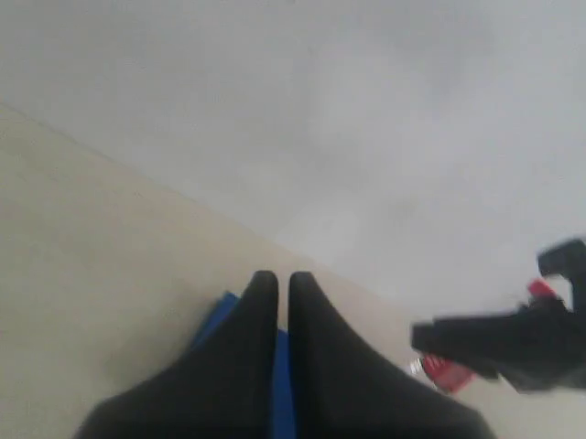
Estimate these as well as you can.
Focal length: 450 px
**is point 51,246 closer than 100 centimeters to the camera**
Yes

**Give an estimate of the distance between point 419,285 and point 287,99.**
Close to 40.0 centimeters.

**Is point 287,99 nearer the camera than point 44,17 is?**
No

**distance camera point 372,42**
51.3 centimeters.

